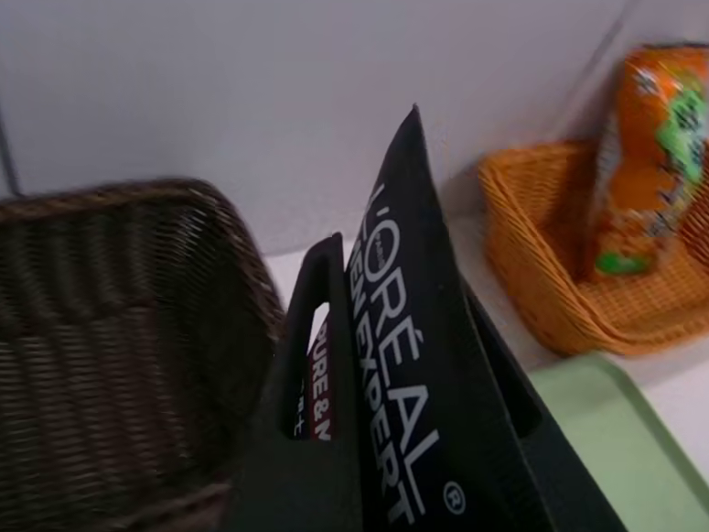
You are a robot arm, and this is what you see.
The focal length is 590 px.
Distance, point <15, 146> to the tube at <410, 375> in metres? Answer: Around 0.30 m.
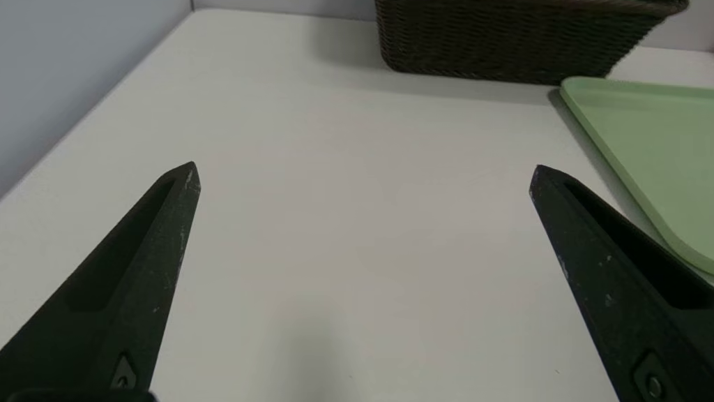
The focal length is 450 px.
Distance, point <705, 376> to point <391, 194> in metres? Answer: Around 0.25 m.
